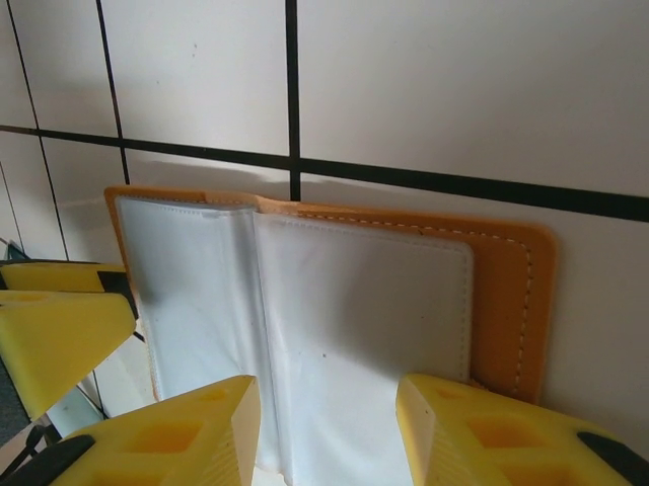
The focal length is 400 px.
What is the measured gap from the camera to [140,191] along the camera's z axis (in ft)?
0.534

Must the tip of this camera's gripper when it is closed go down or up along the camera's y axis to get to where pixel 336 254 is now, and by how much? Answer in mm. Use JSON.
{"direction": "up", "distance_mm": 33}

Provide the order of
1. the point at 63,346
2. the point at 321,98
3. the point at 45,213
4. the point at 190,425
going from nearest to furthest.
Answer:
the point at 190,425 → the point at 321,98 → the point at 63,346 → the point at 45,213

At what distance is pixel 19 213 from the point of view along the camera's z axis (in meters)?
0.295

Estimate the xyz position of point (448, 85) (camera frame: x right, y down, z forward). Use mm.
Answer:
(24, -31, 77)

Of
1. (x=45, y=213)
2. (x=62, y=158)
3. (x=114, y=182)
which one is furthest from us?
(x=45, y=213)

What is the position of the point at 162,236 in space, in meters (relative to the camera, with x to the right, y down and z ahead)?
(-0.055, -0.004, 0.137)

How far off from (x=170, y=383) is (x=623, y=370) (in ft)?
0.524

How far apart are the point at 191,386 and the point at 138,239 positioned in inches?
2.44

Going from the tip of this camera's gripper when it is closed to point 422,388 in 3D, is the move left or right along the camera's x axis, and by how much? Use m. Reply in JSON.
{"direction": "right", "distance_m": 0.018}

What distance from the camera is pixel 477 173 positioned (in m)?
0.078

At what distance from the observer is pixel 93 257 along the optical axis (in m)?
0.222

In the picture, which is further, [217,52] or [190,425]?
[217,52]

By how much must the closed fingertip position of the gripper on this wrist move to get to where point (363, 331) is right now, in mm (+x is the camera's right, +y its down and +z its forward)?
(8, -14, 5)

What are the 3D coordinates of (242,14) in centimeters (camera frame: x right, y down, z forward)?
(-2.2, -6.2, 10.5)

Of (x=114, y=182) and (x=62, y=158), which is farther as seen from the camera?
(x=62, y=158)

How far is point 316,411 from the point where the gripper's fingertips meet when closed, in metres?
0.029

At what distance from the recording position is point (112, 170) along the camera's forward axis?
7.04 inches

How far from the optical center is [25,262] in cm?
18.4

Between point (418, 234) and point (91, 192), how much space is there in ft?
0.596

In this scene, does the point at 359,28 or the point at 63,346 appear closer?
the point at 359,28

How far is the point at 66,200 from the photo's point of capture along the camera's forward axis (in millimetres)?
227

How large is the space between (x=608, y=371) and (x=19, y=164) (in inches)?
12.92

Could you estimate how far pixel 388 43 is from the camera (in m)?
0.082

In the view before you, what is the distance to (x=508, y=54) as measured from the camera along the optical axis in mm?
69

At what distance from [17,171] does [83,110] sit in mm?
135
